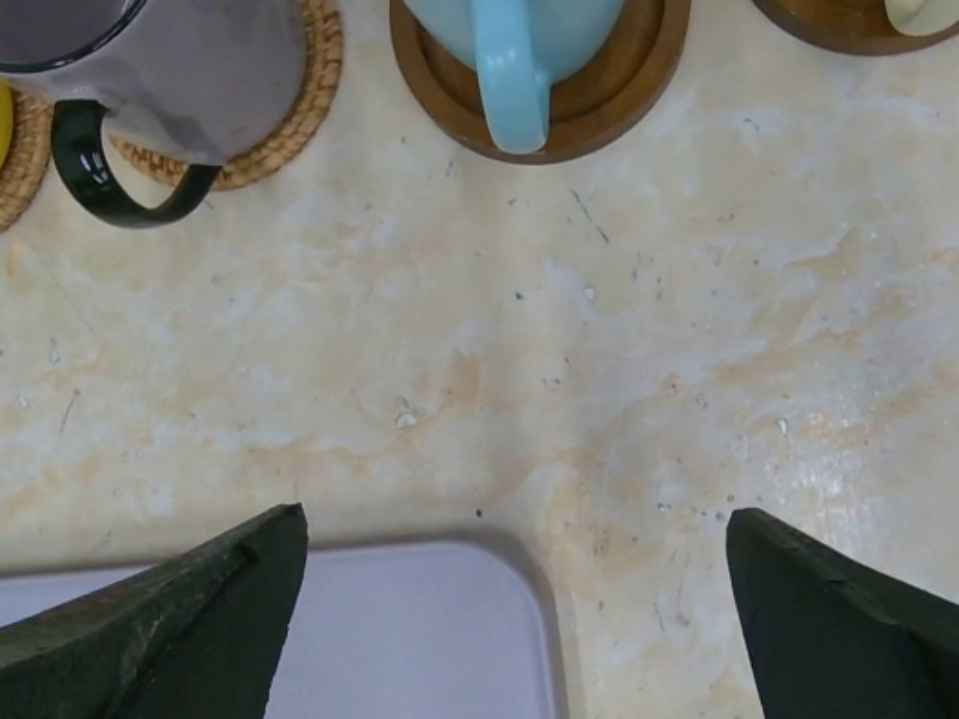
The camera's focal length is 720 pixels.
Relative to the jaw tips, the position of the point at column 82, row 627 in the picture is lower.
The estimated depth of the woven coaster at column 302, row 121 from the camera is 27.1cm.
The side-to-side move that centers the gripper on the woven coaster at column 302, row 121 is 8.4cm to the left.
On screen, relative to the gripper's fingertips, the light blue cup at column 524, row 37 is higher.
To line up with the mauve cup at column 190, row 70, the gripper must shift left.
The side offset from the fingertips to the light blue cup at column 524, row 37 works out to 0.2cm to the right.
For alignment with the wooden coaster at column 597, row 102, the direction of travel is right.
